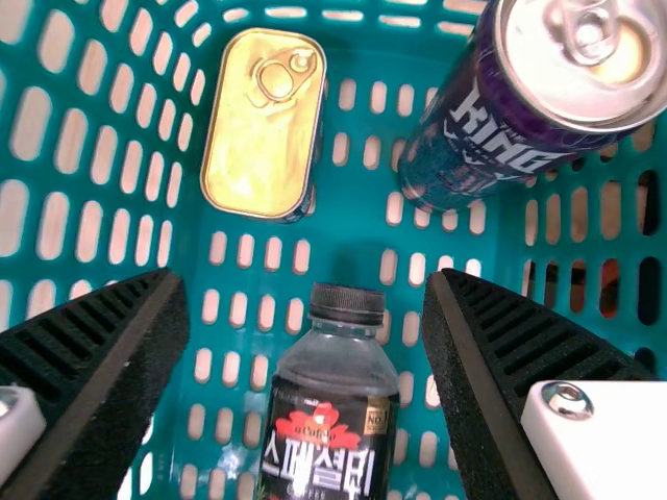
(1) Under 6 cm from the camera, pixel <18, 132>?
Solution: No.
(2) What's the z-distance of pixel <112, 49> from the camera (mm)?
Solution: Around 174 mm.
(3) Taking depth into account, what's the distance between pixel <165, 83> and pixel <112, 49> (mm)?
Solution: Around 39 mm.
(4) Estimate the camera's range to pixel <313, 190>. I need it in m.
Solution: Around 0.256 m.
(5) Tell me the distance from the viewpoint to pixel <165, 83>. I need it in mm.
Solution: Around 212 mm.
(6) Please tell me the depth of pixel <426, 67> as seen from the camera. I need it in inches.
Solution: Around 10.5 in.
